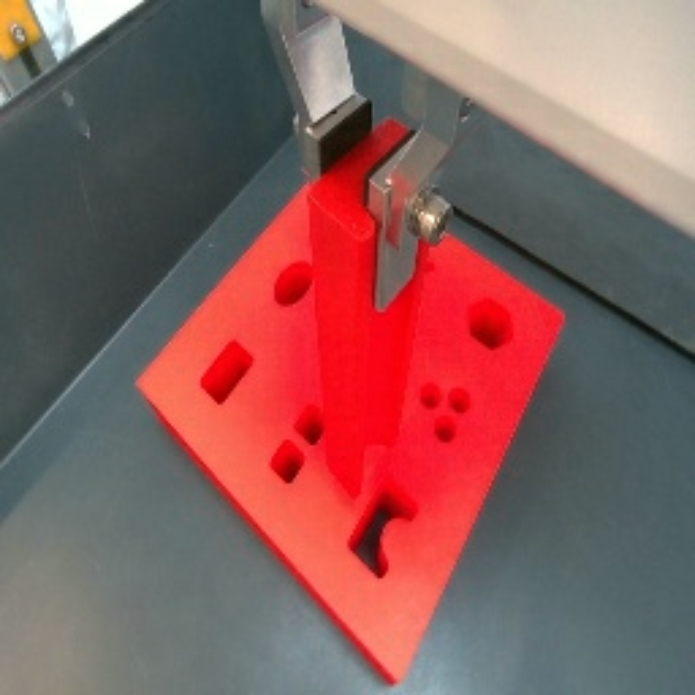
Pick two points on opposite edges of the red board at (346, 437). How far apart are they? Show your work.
Real size ≈ 23.8 cm
Edge pixels: (252, 520), (522, 285)
Size in the image = sqrt((522 - 252)^2 + (520 - 285)^2) = 358 px
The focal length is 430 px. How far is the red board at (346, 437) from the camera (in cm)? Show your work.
Distance = focal length * real size / size in the image = 430 * 23.8 / 358 = 28.6 cm
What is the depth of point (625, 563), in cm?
29.3
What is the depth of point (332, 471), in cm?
26.4
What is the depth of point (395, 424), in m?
0.249
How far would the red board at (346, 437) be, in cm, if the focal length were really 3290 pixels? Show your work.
Distance = focal length * real size / size in the image = 3290 * 23.8 / 358 = 218.7 cm
